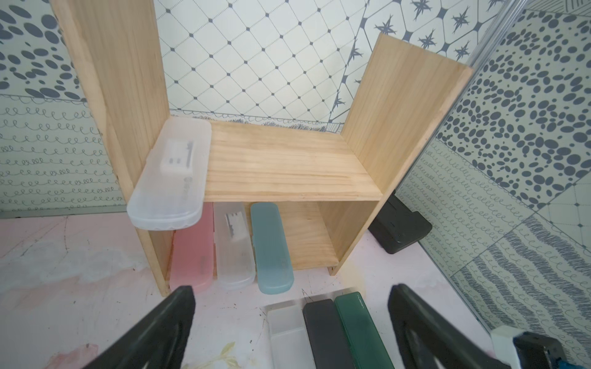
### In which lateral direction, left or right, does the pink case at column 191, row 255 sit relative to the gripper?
left

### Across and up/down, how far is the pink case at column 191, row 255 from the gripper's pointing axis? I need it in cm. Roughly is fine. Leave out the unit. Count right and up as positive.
[-20, -23]

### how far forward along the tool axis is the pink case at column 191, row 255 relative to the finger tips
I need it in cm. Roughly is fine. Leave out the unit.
24

